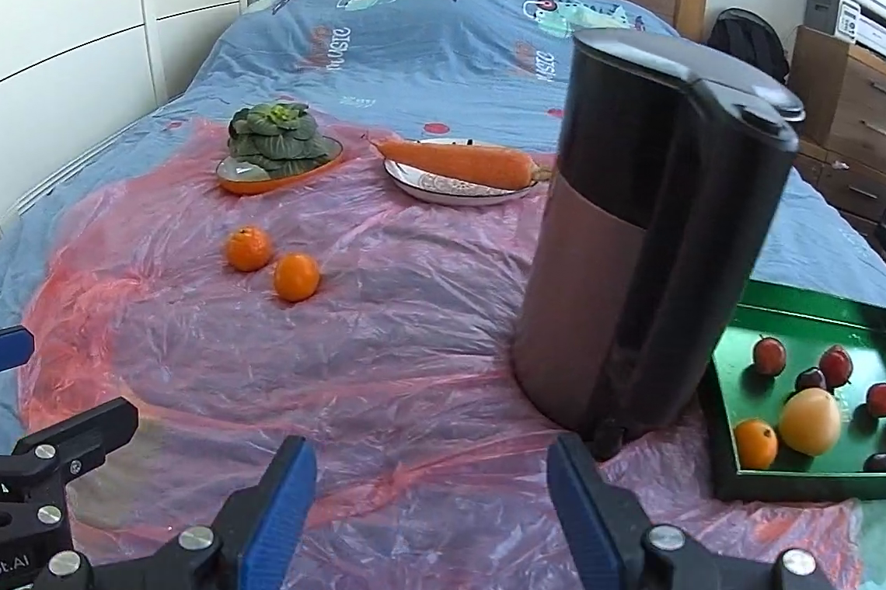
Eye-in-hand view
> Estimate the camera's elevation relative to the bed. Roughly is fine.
About 25 cm
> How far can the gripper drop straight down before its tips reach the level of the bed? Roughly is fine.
About 14 cm
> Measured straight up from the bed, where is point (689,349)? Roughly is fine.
About 13 cm
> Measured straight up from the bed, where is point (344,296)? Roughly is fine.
About 0 cm
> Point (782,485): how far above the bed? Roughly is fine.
About 2 cm
